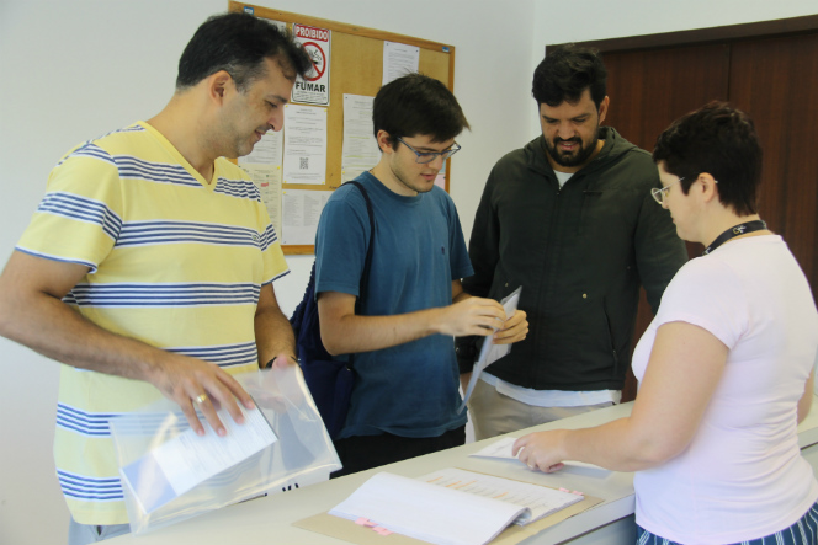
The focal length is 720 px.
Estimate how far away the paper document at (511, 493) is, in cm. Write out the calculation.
Edge pixels: (418, 478), (561, 509)
Real span: about 27.1 cm
Span in the image = sqrt((561 - 418)^2 + (509 - 478)^2) = 146 px
Distance = focal length * real span / span in the image = 720 * 27.1 / 146 = 133.6 cm
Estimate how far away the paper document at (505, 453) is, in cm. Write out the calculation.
Edge pixels: (479, 450), (610, 471)
Real span: about 28.7 cm
Span in the image = sqrt((610 - 479)^2 + (471 - 450)^2) = 133 px
Distance = focal length * real span / span in the image = 720 * 28.7 / 133 = 155.4 cm
